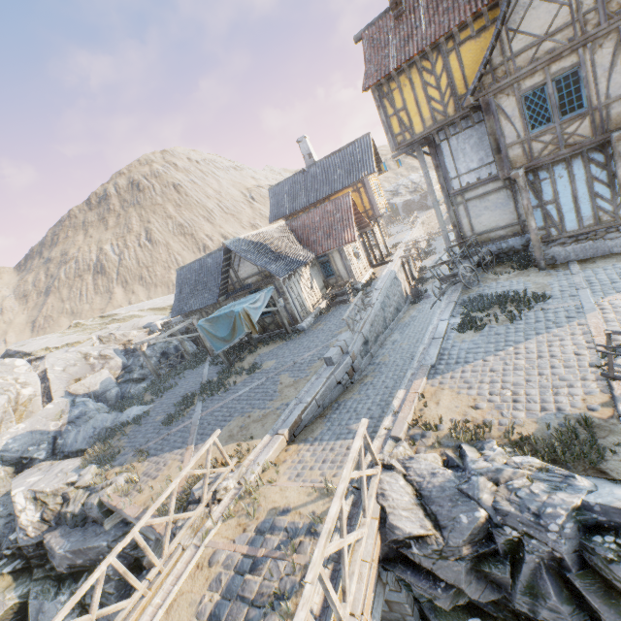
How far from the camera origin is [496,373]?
8.02 m

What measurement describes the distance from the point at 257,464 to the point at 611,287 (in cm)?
1162

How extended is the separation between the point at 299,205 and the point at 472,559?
25.2 metres

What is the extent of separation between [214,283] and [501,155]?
17.1 m

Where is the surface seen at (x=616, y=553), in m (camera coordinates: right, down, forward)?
(4.03, 3.20, 4.09)

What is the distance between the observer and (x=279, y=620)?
4.72 m

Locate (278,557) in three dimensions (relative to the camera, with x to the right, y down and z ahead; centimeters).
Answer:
(-58, 451, 568)

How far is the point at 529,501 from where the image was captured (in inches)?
190

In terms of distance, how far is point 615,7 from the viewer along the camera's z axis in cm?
895

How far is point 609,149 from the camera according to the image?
34.0ft

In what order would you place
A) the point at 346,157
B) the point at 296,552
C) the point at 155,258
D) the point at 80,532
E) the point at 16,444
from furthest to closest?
the point at 155,258, the point at 346,157, the point at 16,444, the point at 80,532, the point at 296,552

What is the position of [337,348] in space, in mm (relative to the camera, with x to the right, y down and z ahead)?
(1058, 1520, 12312)

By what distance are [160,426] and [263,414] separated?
5950 mm

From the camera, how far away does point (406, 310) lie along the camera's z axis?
23.1m

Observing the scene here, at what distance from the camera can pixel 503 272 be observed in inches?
553

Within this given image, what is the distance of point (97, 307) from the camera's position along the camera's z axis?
68.6m

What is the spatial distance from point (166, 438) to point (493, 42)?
18557 millimetres

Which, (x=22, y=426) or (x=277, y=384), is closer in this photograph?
(x=277, y=384)

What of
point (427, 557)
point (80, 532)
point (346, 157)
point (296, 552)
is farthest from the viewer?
point (346, 157)

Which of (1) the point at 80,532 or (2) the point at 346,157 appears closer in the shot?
(1) the point at 80,532

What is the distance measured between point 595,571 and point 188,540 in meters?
7.29

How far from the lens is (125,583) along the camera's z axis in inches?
410

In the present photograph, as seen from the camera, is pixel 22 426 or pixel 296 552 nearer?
pixel 296 552
